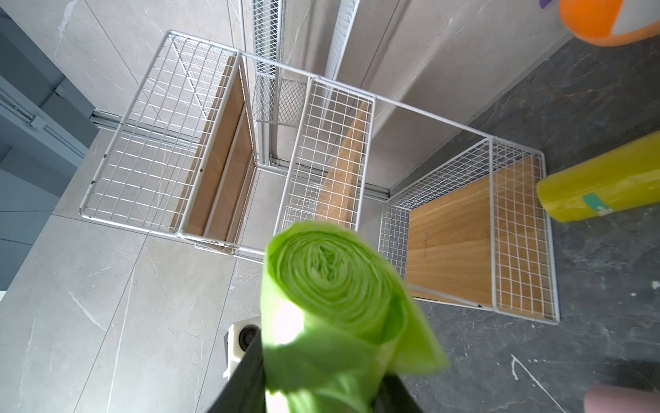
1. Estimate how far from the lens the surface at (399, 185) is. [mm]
704 mm
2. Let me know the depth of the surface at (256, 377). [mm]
68 mm
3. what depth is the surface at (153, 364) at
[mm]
552 mm
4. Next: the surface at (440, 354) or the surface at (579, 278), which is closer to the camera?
the surface at (440, 354)
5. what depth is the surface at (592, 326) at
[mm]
228 mm
